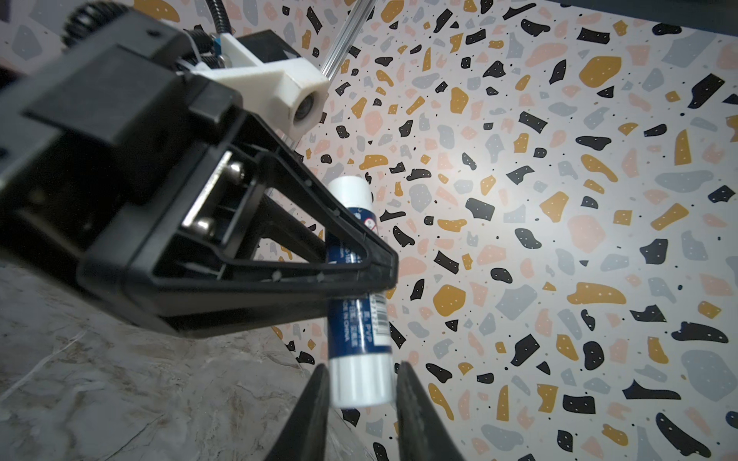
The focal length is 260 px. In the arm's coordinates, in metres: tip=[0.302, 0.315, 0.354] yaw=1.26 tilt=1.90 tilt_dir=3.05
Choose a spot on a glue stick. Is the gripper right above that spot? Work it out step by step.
Glue stick: pixel (358, 331)
Spot straight below the gripper: (360, 376)
Gap right in the picture ~ -0.009 m
Gap up in the picture ~ 0.000 m
Picture right, in the arm's axes = (cos(yaw), sin(yaw)) = (cos(1.26), sin(1.26)) = (0.306, 0.952)
Picture up, in the arm's axes = (-sin(yaw), cos(yaw)) = (-0.952, 0.306)
Move = gap right * picture right + gap up * picture up = -0.009 * (0.306, 0.952) + 0.000 * (-0.952, 0.306) = (-0.003, -0.009) m
Target = tip + move = (0.302, 0.315) + (-0.003, -0.009) = (0.299, 0.306) m
Length of the move = sqrt((-0.003)**2 + (-0.009)**2) = 0.009 m
Lined up (within 0.02 m)? 0.009 < 0.02, so yes
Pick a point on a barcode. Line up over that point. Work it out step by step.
Barcode: pixel (379, 315)
Spot straight below the gripper: (360, 376)
Gap right in the picture ~ -0.004 m
Gap up in the picture ~ 0.006 m
Picture right, in the arm's axes = (cos(yaw), sin(yaw)) = (cos(1.26), sin(1.26)) = (0.306, 0.952)
Picture up, in the arm's axes = (-sin(yaw), cos(yaw)) = (-0.952, 0.306)
Move = gap right * picture right + gap up * picture up = -0.004 * (0.306, 0.952) + 0.006 * (-0.952, 0.306) = (-0.007, -0.002) m
Target = tip + move = (0.302, 0.315) + (-0.007, -0.002) = (0.295, 0.313) m
Length of the move = sqrt((-0.007)**2 + (-0.002)**2) = 0.007 m
Lined up before moving (within 0.02 m)? 0.007 < 0.02, so yes
